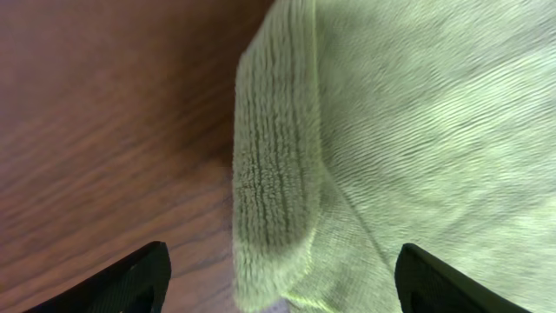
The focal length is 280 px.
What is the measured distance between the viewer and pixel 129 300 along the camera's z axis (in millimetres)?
73

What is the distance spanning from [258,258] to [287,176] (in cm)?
3.5

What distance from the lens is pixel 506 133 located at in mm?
139

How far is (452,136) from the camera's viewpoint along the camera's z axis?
14.1 centimetres

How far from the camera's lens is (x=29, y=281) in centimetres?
16.0

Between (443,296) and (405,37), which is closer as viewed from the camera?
(443,296)

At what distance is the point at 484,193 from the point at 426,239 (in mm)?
37

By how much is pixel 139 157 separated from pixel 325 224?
0.105 meters

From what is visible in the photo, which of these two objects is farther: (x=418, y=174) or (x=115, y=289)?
(x=418, y=174)

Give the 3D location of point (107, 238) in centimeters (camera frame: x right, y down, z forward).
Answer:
(-9.6, 4.5, 15.5)

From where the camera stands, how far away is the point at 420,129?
14.1 centimetres

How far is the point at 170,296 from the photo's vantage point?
15.6 cm

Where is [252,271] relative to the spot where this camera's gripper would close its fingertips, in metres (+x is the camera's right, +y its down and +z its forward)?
(-0.011, 0.013, 0.020)

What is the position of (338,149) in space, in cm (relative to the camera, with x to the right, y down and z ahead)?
(3.0, -0.4, 14.5)

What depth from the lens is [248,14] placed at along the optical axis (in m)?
0.142

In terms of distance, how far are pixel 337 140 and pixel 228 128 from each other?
0.187ft

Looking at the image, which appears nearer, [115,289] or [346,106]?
[115,289]

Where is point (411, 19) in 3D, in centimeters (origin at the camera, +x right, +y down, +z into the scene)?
(6.4, -6.8, 13.7)

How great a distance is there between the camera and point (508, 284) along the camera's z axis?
145mm

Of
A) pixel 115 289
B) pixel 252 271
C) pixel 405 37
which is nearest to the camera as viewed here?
pixel 115 289

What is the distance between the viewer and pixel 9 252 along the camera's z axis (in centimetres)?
15.9

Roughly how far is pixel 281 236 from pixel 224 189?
0.163 ft

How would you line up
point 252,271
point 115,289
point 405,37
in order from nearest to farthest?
point 115,289
point 252,271
point 405,37

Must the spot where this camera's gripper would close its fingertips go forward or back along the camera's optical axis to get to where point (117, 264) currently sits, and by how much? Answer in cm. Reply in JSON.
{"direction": "back", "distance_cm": 2.2}

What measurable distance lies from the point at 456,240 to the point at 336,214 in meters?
0.063

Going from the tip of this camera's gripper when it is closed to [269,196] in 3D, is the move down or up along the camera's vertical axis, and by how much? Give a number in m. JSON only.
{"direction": "up", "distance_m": 0.018}

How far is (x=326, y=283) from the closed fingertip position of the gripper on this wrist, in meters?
0.069
